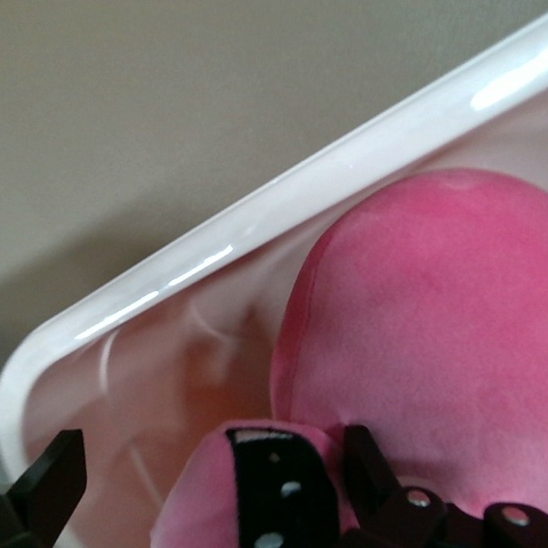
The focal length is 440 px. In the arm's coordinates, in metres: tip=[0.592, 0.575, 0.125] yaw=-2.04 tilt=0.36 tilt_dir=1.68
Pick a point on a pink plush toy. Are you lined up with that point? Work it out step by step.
Pink plush toy: at (445, 320)
Spot straight below the gripper: (215, 436)
Gap right in the image ≈ 0.075 m
Gap up in the image ≈ 0.048 m
Image right, in the arm's axes = (cos(yaw), sin(yaw)) = (cos(-2.04), sin(-2.04)) = (-0.452, -0.892)
Image up, in the arm's axes = (-sin(yaw), cos(yaw)) = (0.892, -0.452)
Move = gap right × image right + gap up × image up = 0.075 × (-0.452, -0.892) + 0.048 × (0.892, -0.452) = (0.009, -0.089) m
New position = tip + move = (0.592, 0.575) + (0.009, -0.089) = (0.601, 0.486) m
Length of the move = √(0.009² + (-0.089)²) = 0.089 m
Lined up (within 0.02 m)? 0.089 ≥ 0.02, so no
